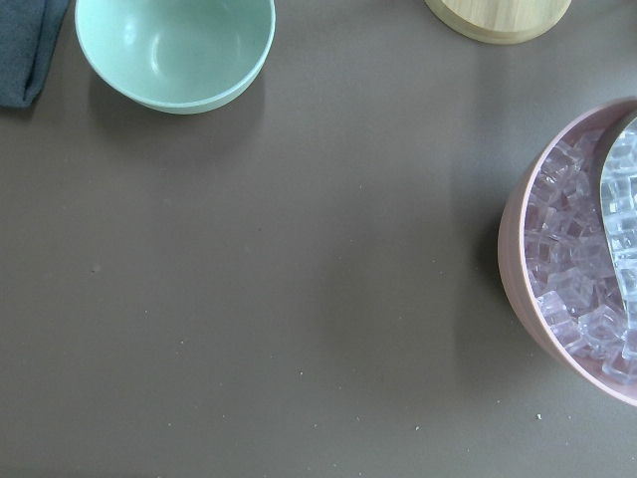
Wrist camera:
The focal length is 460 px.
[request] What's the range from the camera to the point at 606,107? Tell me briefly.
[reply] The point at 606,107 sits 288 mm from the camera.
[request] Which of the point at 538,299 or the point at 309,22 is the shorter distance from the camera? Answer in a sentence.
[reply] Checking the point at 538,299 against the point at 309,22, the one with less depth is the point at 538,299.
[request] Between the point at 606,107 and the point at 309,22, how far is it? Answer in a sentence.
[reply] A string stretched from the point at 309,22 to the point at 606,107 would measure 233 mm.
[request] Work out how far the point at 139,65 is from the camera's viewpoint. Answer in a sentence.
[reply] The point at 139,65 has a depth from the camera of 352 mm.
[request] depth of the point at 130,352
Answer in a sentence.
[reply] The distance from the camera to the point at 130,352 is 337 mm.
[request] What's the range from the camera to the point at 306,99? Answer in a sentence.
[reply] The distance between the lens and the point at 306,99 is 374 mm.
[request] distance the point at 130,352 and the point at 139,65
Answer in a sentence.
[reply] Measured point to point, the point at 130,352 and the point at 139,65 are 216 mm apart.
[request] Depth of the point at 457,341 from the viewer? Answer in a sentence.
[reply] The estimated depth of the point at 457,341 from the camera is 360 mm.
